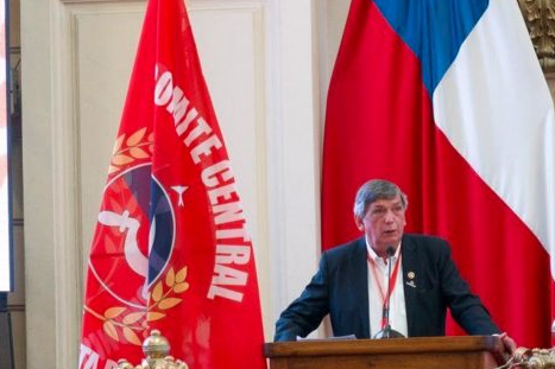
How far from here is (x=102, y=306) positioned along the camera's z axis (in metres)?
11.1

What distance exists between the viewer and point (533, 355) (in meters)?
9.26

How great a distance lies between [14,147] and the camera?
13948 mm

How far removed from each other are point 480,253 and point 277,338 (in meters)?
2.66

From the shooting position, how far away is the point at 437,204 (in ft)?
43.1

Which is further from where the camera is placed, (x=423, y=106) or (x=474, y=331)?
(x=423, y=106)

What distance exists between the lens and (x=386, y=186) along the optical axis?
10.7 meters

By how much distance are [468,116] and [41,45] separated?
193 centimetres

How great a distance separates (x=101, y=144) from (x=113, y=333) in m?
2.72

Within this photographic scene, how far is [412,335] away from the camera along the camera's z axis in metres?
10.7

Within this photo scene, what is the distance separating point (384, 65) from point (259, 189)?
742 mm

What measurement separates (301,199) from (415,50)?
0.80 meters

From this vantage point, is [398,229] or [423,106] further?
[423,106]

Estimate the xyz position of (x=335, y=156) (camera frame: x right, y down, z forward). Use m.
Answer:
(0.25, -0.12, 13.44)

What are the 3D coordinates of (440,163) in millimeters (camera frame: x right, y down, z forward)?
(670, -88, 13151)

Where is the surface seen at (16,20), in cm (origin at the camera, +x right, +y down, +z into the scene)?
(-115, -72, 1403)

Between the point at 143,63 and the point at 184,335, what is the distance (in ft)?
5.13

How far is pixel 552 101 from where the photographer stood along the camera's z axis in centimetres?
1309

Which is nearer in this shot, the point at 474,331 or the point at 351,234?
the point at 474,331

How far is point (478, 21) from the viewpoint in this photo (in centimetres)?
1323

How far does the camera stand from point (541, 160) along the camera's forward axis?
1297 centimetres
